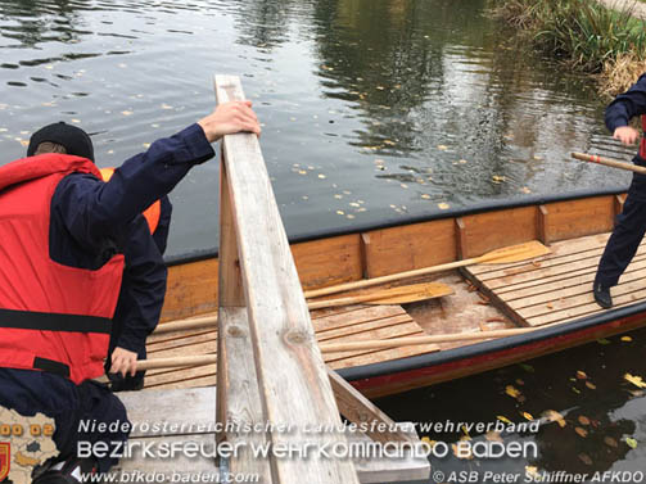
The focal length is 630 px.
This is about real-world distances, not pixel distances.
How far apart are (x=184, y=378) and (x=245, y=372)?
1.91 meters

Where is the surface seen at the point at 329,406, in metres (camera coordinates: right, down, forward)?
(0.01, 0.36, 1.40)

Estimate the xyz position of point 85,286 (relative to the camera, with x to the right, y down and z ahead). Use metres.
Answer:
(-0.79, 0.15, 2.14)

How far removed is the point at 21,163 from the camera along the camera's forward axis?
82.4 inches

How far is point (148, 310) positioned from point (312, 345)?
4.49ft

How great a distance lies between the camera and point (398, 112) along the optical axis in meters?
12.0

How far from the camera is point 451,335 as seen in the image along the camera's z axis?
4.68 m

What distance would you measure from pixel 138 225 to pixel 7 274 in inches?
23.9

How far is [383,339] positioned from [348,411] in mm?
2026

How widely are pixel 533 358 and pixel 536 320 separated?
334 mm

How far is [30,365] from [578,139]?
11257mm

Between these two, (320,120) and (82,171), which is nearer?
(82,171)

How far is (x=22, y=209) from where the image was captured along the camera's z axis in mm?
2040

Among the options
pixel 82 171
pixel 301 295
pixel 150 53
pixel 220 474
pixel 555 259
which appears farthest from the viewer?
pixel 150 53

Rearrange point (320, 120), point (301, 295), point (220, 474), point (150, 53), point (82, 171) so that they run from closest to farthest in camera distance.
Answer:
point (301, 295) < point (82, 171) < point (220, 474) < point (320, 120) < point (150, 53)

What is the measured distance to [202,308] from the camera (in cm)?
507

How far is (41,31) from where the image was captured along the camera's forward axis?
14046 millimetres

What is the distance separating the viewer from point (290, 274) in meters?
1.73

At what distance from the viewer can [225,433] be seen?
8.32 ft

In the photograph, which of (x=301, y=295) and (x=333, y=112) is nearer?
(x=301, y=295)

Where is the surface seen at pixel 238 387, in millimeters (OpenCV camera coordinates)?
(-333, 571, 2515)

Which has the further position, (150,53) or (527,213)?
(150,53)

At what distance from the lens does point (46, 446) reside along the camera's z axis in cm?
213
